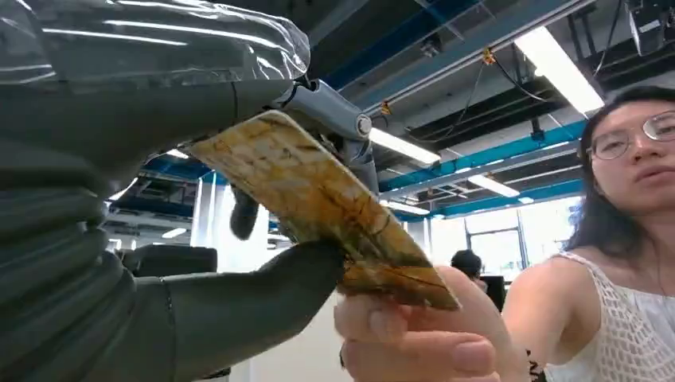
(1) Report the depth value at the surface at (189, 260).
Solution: about 38.4 in
